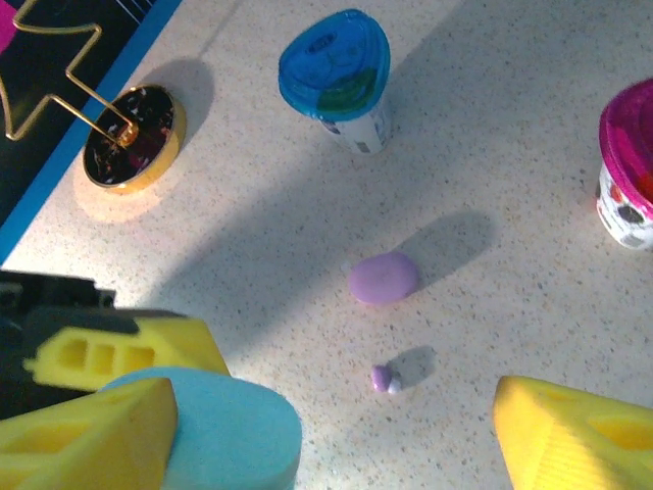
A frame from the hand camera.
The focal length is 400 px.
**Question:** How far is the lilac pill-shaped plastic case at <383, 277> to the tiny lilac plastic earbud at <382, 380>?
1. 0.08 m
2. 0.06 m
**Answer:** 1

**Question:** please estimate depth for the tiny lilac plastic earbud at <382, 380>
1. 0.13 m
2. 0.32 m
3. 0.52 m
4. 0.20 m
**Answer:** 2

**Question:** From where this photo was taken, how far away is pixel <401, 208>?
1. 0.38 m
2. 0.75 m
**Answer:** 1

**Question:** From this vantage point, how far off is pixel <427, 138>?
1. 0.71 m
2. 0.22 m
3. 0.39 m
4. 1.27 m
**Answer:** 3

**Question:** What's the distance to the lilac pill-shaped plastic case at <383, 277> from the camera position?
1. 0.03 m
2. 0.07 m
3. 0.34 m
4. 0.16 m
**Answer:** 3

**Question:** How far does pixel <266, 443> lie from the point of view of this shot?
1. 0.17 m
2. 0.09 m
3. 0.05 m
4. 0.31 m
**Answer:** 2

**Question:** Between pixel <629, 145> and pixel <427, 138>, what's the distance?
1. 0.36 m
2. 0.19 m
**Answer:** 2

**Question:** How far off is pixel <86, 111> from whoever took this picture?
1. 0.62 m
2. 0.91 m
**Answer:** 1

